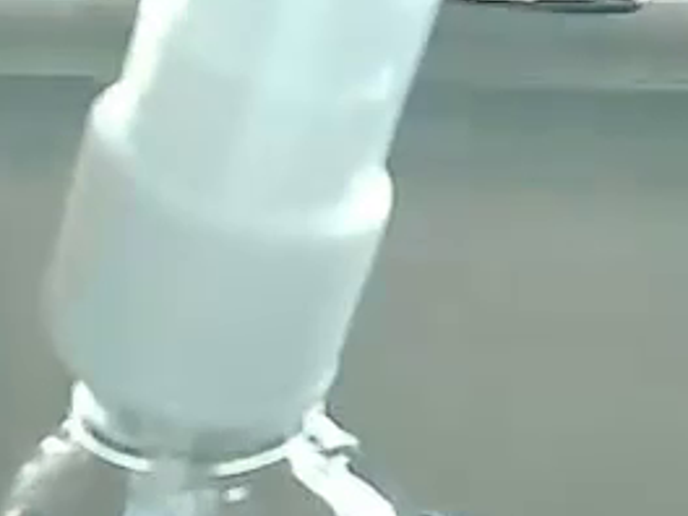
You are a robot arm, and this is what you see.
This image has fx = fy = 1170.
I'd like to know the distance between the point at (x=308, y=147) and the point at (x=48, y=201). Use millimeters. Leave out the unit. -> 405
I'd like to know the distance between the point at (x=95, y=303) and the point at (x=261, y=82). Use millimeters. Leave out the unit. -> 24
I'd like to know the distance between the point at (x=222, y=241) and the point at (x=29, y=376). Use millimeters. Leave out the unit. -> 422
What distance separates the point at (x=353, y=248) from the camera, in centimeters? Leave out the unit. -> 9.9
